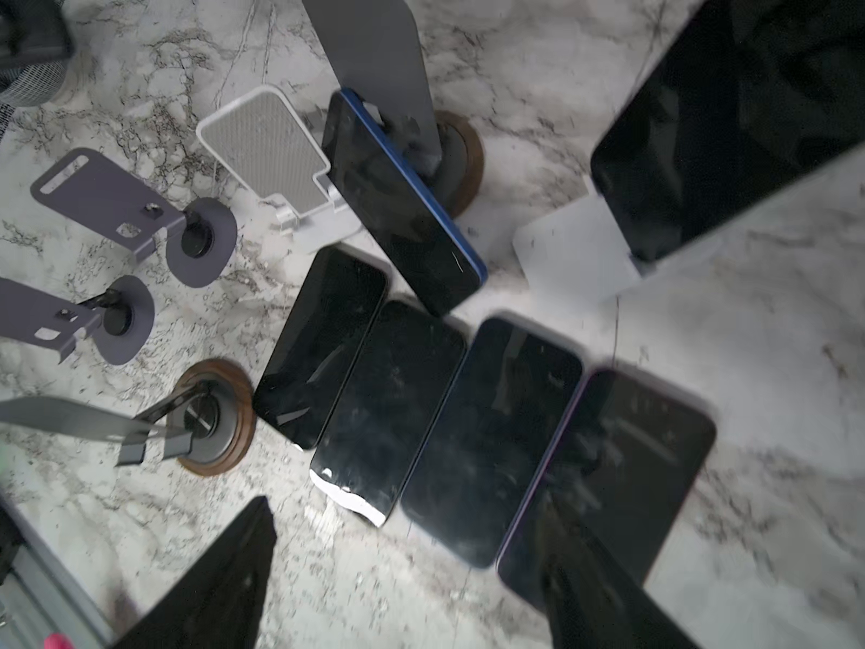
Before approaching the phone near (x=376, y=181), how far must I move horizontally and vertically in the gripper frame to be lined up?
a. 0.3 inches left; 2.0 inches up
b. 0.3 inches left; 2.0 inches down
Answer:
a
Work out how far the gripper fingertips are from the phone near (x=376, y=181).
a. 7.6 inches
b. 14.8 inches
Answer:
a
